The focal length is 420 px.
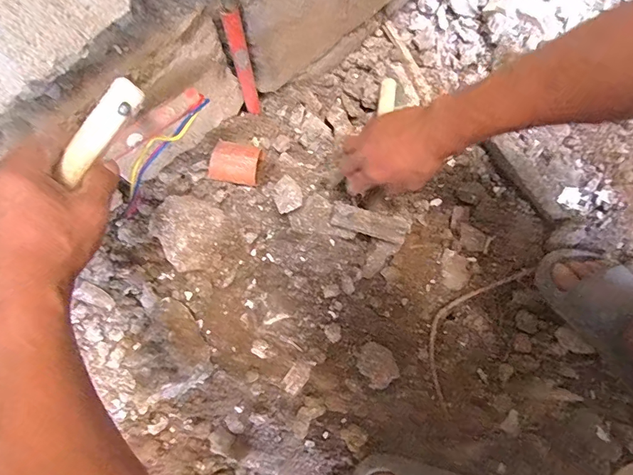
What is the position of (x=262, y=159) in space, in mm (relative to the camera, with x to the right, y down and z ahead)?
(-83, -118, 636)

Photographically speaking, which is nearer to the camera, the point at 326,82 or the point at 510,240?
the point at 510,240

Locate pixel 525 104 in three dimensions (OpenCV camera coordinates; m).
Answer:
(0.180, -0.115, 0.362)

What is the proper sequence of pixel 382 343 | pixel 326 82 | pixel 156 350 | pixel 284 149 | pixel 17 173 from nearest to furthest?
pixel 17 173 < pixel 156 350 < pixel 382 343 < pixel 284 149 < pixel 326 82

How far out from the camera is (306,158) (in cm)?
68.0

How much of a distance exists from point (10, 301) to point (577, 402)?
0.683m

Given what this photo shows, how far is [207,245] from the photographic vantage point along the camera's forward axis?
59.9 cm

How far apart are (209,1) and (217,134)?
7.73 inches

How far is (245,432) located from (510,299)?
0.440m

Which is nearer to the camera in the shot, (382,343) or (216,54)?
(216,54)

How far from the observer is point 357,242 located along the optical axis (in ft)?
2.009

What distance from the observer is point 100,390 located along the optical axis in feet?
1.878

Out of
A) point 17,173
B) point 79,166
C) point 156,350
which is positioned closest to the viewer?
point 17,173

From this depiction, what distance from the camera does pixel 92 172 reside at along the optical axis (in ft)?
1.154

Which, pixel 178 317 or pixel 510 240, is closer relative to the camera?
pixel 178 317

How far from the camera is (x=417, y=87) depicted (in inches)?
28.62

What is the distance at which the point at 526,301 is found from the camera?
645 mm

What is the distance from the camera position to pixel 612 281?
58.4 centimetres

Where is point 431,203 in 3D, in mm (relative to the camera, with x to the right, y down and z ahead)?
(188, -57, 687)

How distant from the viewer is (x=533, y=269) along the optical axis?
643 mm

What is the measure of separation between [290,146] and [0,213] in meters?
0.436

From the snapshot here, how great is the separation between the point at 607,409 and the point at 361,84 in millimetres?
625

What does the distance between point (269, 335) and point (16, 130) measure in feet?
1.227
